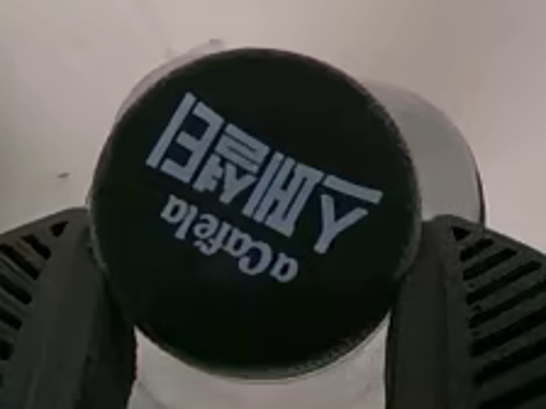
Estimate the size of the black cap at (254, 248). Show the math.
Actual size: about 3.8 cm
Edges: (254, 49), (254, 376)
Size in pixels = 376 - 49 = 327 px
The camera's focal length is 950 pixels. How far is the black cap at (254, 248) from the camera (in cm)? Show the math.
Depth = focal length * actual size / size in pixels = 950 * 3.8 / 327 = 11.0 cm
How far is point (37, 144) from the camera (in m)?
0.39
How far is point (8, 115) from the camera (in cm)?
38.9
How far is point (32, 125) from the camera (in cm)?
38.7
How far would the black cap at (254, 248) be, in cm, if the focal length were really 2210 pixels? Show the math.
Depth = focal length * actual size / size in pixels = 2210 * 3.8 / 327 = 25.7 cm
